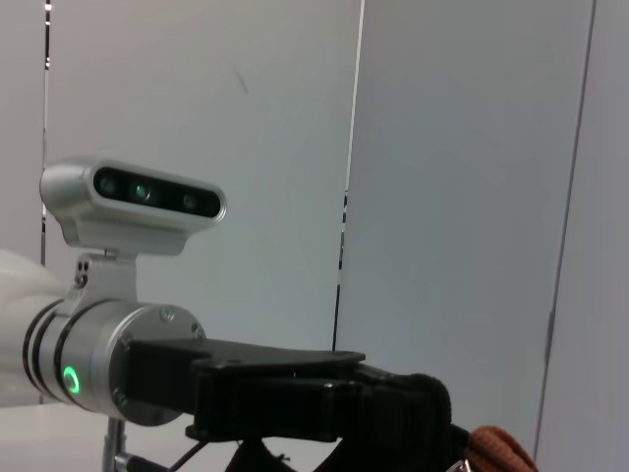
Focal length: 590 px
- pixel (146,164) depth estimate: 800 mm
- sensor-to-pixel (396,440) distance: 181 mm
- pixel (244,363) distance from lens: 194 mm
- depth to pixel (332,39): 873 mm
